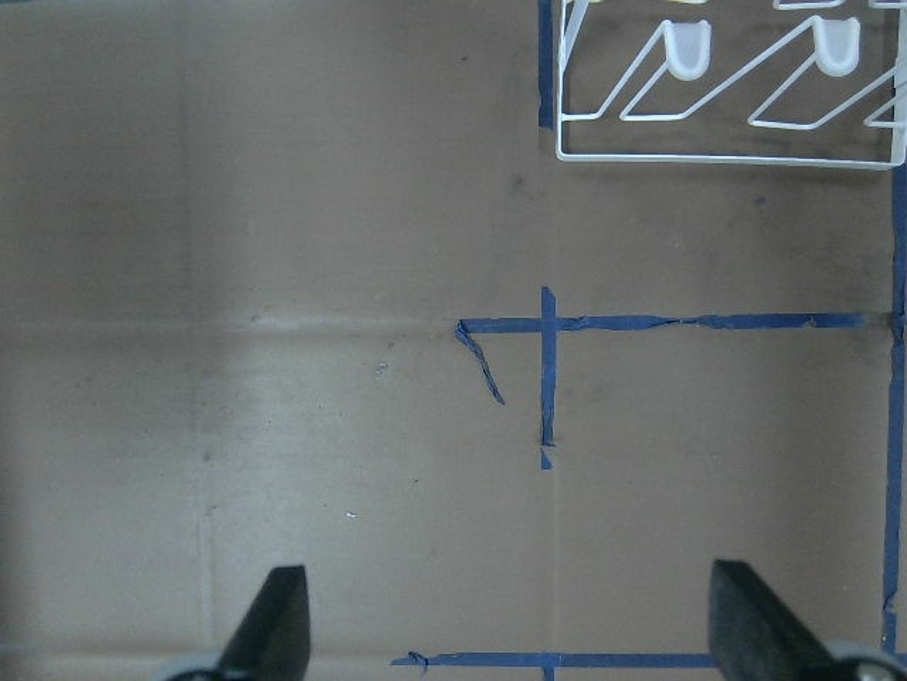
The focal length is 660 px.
[request] What's the distance between the gripper's fingertips and the rack @ (731, 85)?
1: 27.6 in 2: 83.5 in 3: 15.9 in 4: 48.0 in
[reply] 3
